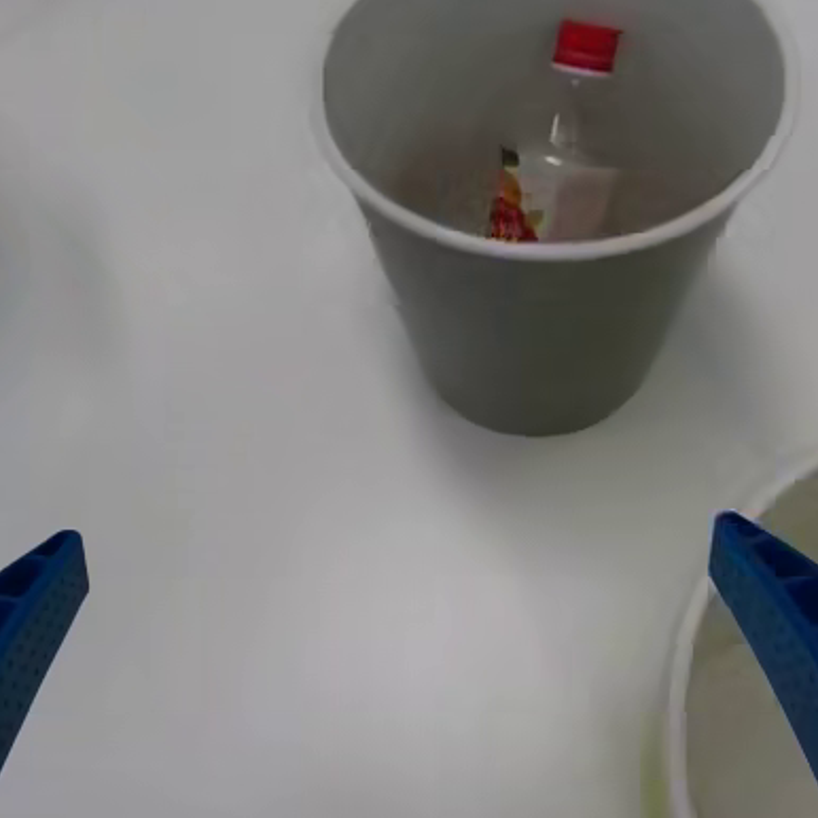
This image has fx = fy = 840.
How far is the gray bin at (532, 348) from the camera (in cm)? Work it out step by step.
Real span ~ 19.2 cm
Opposite edges: (331, 38), (705, 259)
Span in pixels = sqrt((705 - 331)**2 + (259 - 38)**2) = 434 px
Distance from the camera = focal length * real span / span in pixels = 840 * 19.2 / 434 = 37.2 cm
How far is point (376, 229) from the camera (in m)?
0.36
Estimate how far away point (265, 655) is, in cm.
45.8
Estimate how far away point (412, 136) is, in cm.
46.4
